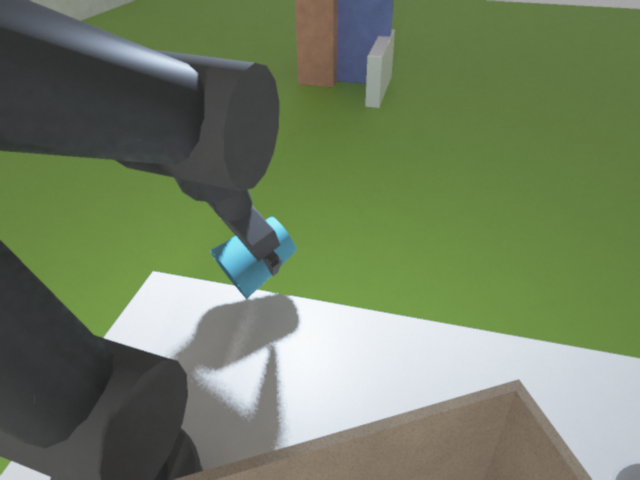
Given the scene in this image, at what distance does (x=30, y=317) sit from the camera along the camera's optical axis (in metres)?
0.29

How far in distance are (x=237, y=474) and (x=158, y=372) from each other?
0.12m

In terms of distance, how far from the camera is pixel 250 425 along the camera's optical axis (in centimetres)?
57.5

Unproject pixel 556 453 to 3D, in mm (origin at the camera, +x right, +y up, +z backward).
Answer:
(139, -125, -315)

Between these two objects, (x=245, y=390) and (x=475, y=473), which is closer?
(x=475, y=473)

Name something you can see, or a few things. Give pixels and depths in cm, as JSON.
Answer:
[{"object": "cup", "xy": [246, 264], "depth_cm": 64.5}]

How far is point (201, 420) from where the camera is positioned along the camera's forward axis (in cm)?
58.0

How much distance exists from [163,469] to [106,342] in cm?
14.6

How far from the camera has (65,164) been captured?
2.24m

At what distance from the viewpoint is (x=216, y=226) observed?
1894mm

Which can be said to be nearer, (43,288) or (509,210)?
(43,288)

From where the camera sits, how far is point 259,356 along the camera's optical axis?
0.65 m

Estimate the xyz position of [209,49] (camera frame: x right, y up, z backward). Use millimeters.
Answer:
(-681, 1173, -3304)

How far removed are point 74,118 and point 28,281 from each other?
0.308ft

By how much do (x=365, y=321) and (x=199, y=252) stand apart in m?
1.19

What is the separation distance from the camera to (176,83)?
0.37 meters

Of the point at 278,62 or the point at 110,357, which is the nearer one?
the point at 110,357

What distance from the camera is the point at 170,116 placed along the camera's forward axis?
1.208 ft
